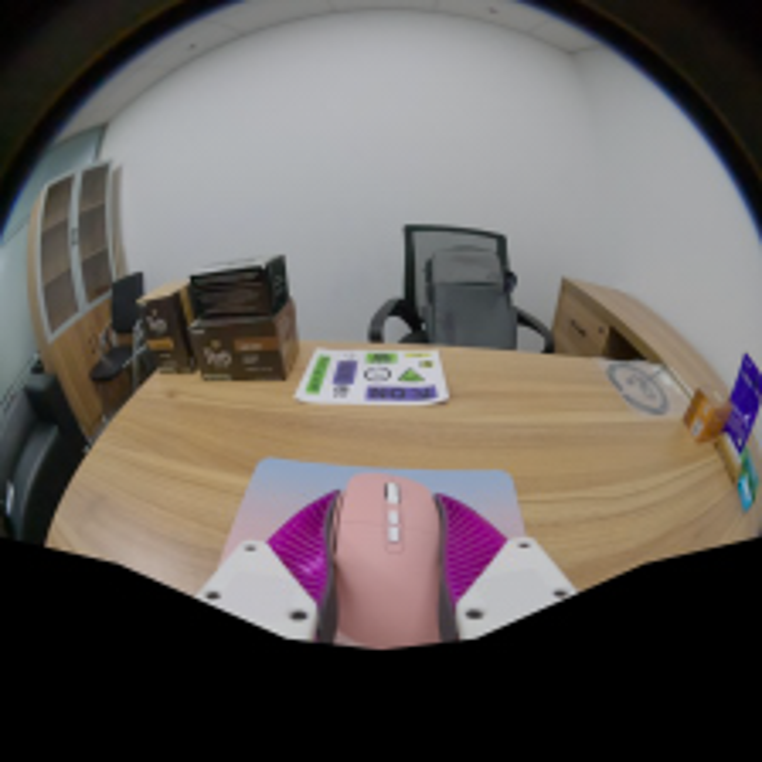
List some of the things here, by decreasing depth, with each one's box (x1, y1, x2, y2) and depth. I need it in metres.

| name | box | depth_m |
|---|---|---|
| black office chair | [367, 225, 554, 354] | 0.972 |
| wooden cabinet | [554, 279, 646, 361] | 0.940 |
| white sticker sheet | [296, 347, 449, 405] | 0.433 |
| brown cardboard box | [190, 299, 299, 381] | 0.394 |
| brown cardboard box | [139, 282, 194, 374] | 0.375 |
| black box | [190, 255, 289, 320] | 0.355 |

